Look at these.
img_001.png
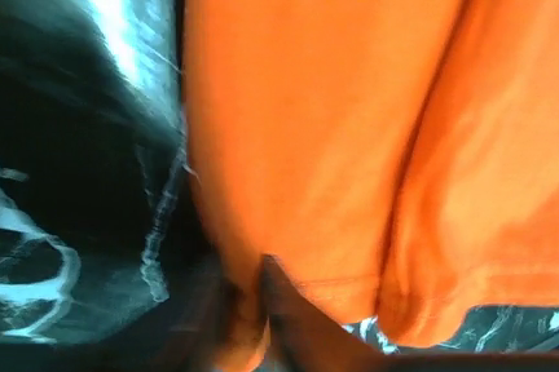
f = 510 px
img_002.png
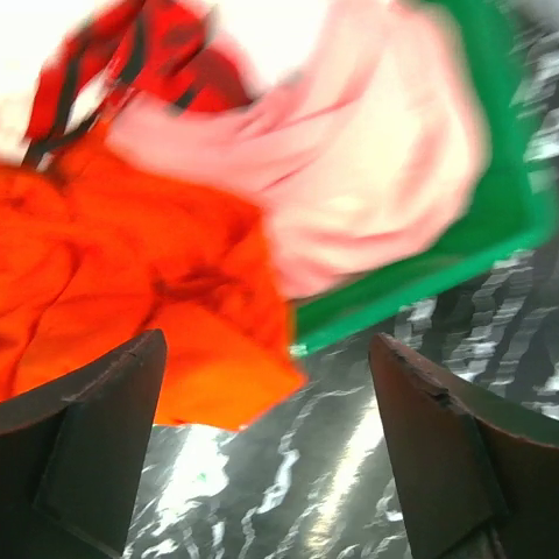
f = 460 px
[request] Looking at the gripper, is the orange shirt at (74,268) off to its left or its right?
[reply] left
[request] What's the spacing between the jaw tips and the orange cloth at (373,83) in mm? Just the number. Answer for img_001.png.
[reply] 67
